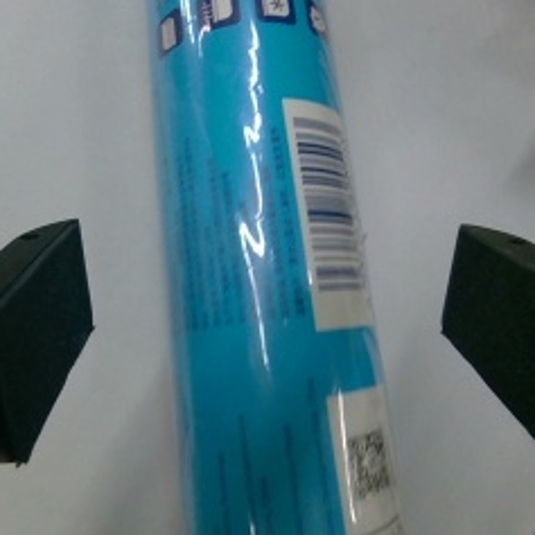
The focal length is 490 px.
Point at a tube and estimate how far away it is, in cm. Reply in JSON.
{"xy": [253, 220], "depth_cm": 12.1}
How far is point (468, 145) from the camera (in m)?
0.190
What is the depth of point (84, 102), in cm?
18.8
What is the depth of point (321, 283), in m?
0.119
